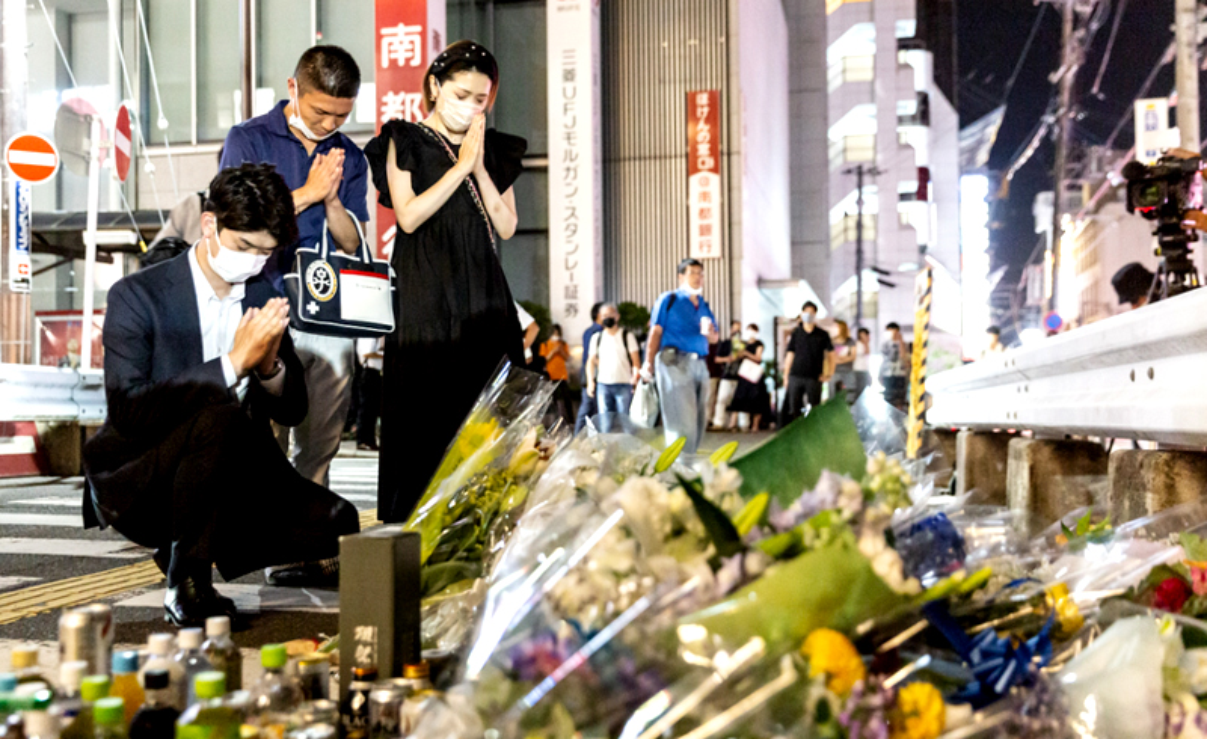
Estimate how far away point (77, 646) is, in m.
1.84
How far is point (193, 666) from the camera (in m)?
1.83
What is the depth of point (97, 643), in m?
1.90
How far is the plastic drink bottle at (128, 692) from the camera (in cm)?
172.1
